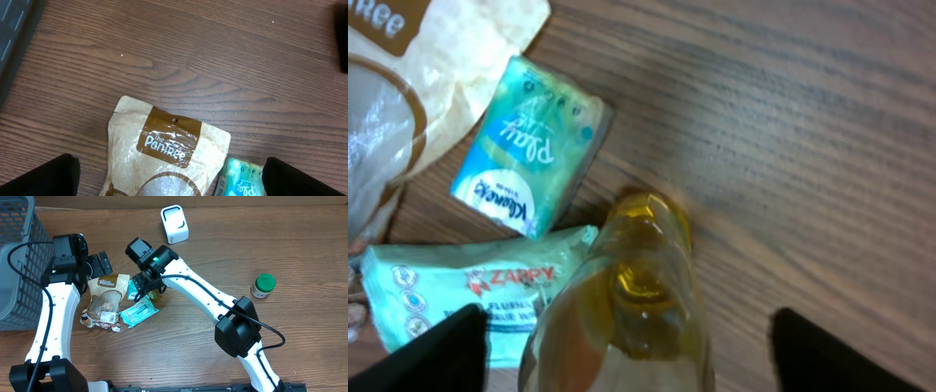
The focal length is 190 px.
Checking the surface at x=118, y=24 against the tan PanTree bag at x=164, y=162, the one with less depth is the tan PanTree bag at x=164, y=162.
Checking the surface at x=23, y=32 against the surface at x=192, y=20, the one with less depth is the surface at x=23, y=32.
Seen from the camera, the surface at x=272, y=66 lies at a depth of 0.293 m.
The Euclidean distance from the tan PanTree bag at x=164, y=162 to the surface at x=272, y=66 measures 0.212 m.
The surface at x=243, y=112 has a depth from the camera of 0.276 m.
The range from the camera to the surface at x=284, y=122 is 0.281 m.
Between the surface at x=23, y=32 and the surface at x=243, y=112, the distance is 0.304 m.
